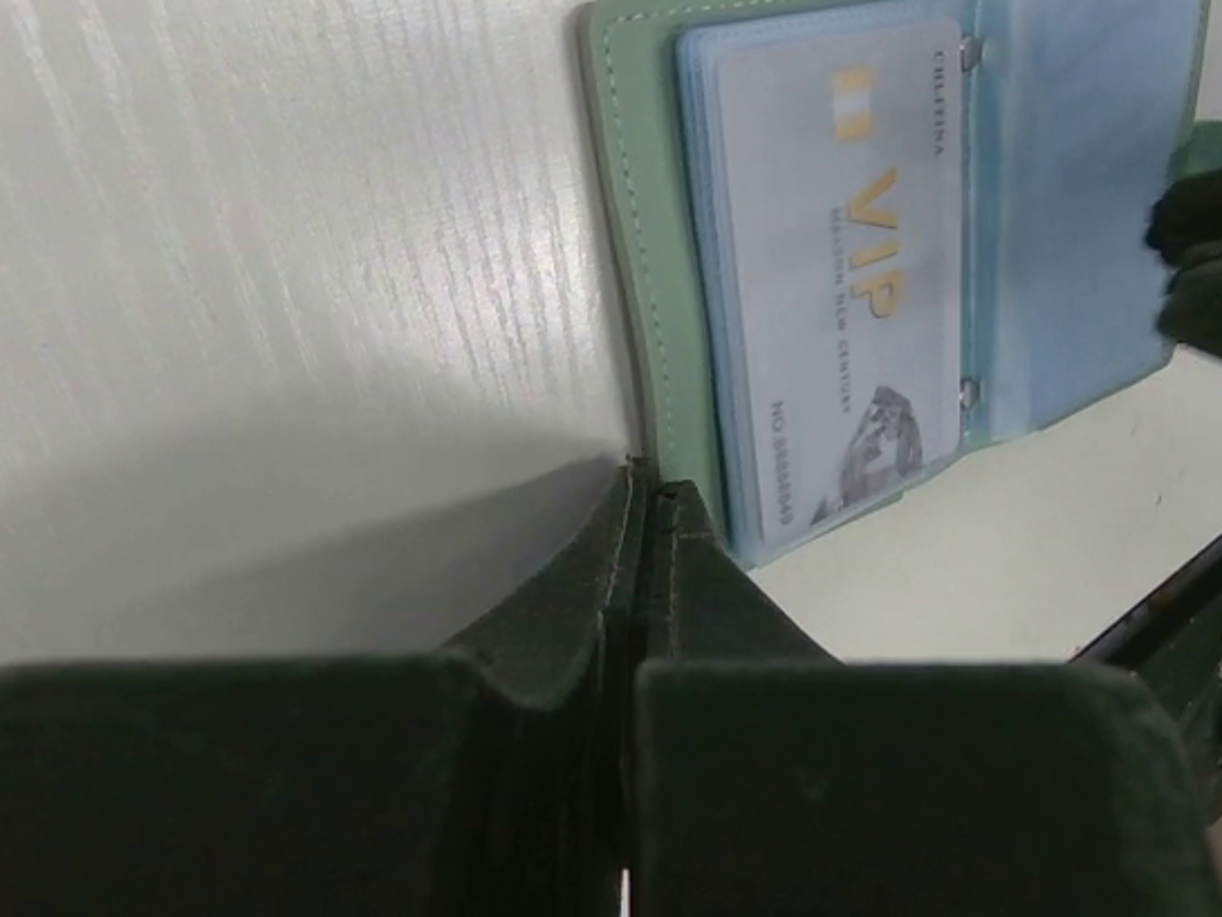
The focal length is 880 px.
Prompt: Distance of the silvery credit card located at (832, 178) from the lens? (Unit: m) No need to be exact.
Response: Close to 0.15 m.

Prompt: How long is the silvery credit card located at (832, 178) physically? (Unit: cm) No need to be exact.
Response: It comes to about 9 cm.

